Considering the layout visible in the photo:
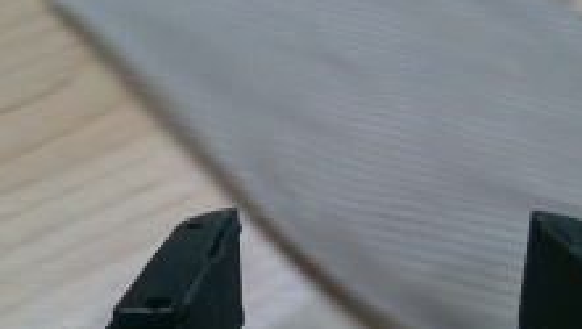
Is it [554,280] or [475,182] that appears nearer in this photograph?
[554,280]

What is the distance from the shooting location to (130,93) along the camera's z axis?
0.156 metres

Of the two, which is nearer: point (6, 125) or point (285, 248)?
point (285, 248)

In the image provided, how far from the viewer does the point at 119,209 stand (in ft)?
0.438

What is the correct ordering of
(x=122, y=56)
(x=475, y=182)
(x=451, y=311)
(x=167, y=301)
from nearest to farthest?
(x=167, y=301), (x=451, y=311), (x=475, y=182), (x=122, y=56)

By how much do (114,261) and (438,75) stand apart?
9.9 cm

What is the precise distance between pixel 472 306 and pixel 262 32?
0.098 meters

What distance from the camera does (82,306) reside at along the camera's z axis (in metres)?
0.118

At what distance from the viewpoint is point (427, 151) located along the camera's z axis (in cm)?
14.5

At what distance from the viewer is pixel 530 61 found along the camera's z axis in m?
0.165

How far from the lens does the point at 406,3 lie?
178 millimetres

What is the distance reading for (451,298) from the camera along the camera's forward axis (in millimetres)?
120

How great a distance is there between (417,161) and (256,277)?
0.051 metres

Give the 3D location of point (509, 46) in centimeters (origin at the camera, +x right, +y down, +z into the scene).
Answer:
(6.5, -3.5, 16.8)

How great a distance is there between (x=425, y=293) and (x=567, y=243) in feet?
0.149

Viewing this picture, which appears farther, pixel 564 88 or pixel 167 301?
pixel 564 88

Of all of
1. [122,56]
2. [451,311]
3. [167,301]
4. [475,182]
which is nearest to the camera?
[167,301]

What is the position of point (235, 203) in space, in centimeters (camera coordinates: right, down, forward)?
(-1.3, 1.0, 13.6)

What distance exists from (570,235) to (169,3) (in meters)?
0.135

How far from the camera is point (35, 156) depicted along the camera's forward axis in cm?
14.2

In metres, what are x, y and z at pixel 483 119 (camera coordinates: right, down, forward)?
(0.051, -0.012, 0.151)

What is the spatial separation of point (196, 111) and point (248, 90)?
1.5 centimetres

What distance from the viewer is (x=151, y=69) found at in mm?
161
